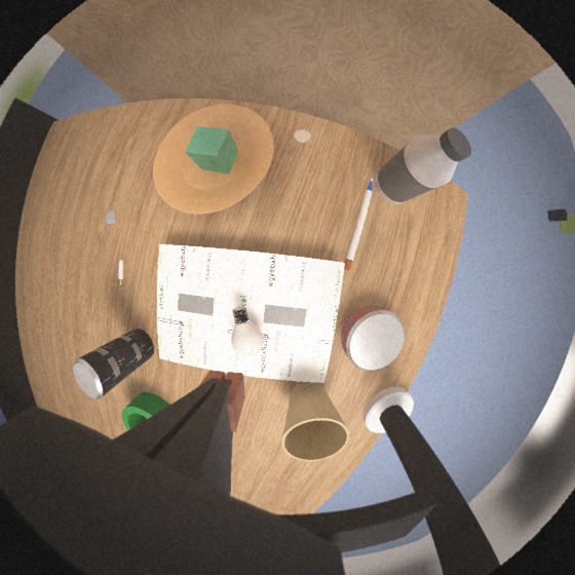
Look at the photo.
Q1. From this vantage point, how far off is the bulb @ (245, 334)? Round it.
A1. 22 centimeters.

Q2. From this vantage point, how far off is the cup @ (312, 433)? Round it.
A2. 25 centimeters.

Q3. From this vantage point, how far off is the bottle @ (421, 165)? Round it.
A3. 16 centimeters.

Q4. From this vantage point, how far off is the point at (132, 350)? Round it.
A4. 23 centimeters.

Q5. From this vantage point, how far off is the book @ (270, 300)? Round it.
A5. 25 centimeters.

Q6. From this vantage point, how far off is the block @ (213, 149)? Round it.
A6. 20 centimeters.

